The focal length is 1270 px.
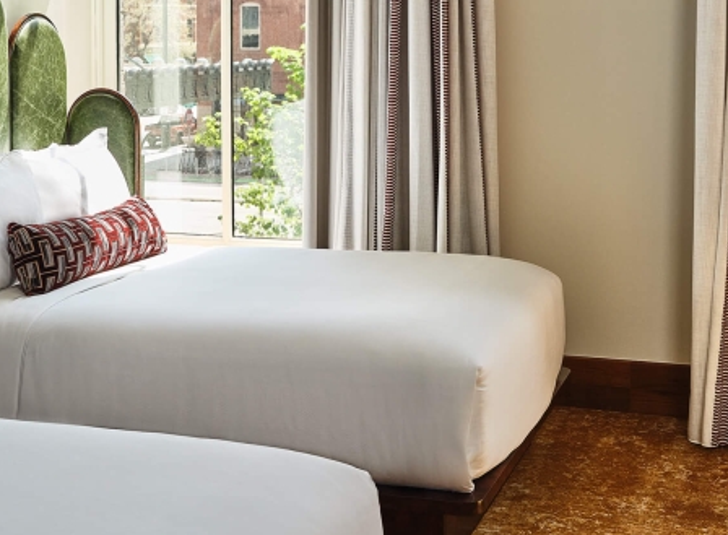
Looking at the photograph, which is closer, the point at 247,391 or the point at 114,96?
the point at 247,391

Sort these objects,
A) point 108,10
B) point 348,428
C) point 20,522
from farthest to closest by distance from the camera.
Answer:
point 108,10 > point 348,428 > point 20,522

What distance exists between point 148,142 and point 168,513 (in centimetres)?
370

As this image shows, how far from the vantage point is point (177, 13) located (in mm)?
5503

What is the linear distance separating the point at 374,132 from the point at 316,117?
0.85 feet

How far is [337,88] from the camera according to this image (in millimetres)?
5032

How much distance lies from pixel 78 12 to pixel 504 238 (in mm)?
2084

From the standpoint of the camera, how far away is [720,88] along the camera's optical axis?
4.44 m

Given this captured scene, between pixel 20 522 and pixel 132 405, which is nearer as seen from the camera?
pixel 20 522

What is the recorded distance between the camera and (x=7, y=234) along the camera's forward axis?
3.95 m

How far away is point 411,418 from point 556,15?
220 cm

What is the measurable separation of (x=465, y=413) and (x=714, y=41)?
1945 mm

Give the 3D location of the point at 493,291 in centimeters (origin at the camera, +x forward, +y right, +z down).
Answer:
(389, 39, 7)

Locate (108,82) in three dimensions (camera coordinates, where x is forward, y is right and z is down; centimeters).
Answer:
(557, -115, -83)

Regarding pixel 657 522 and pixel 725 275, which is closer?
pixel 657 522

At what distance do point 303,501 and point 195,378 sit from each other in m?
1.32

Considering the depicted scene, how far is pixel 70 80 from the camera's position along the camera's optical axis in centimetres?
537

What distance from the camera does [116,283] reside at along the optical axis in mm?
4013

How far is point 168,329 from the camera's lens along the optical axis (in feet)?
11.5

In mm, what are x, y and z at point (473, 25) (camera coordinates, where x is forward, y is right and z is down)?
(4816, 418, -924)

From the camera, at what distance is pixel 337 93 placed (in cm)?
503

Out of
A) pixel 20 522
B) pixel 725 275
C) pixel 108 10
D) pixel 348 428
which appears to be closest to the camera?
pixel 20 522

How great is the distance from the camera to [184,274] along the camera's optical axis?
418 centimetres
